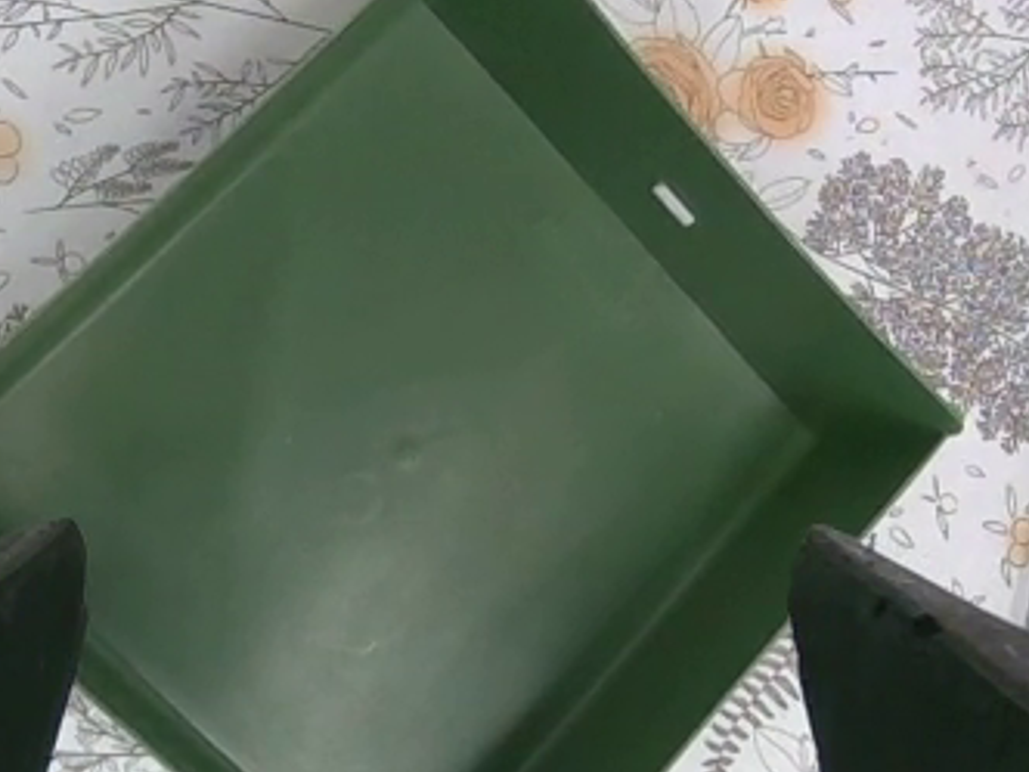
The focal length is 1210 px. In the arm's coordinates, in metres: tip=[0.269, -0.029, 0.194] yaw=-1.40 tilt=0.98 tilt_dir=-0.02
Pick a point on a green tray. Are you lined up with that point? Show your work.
Green tray: pixel (472, 289)
Going straight down, the gripper lands at: (239, 519)
Error right in the picture: about 0.064 m
Error up in the picture: about 0.066 m
Picture right, in the arm's axes = (cos(yaw), sin(yaw)) = (cos(-1.40), sin(-1.40)) = (0.170, -0.985)
Picture up, in the arm's axes = (-sin(yaw), cos(yaw)) = (0.985, 0.170)
Move = error right * picture right + error up * picture up = 0.064 * (0.170, -0.985) + 0.066 * (0.985, 0.170) = (0.076, -0.052) m
Target = tip + move = (0.269, -0.029) + (0.076, -0.052) = (0.345, -0.081) m
Length of the move = sqrt(0.076^2 + (-0.052)^2) = 0.092 m
Lined up (within 0.02 m)? 0.092 >= 0.02, so no
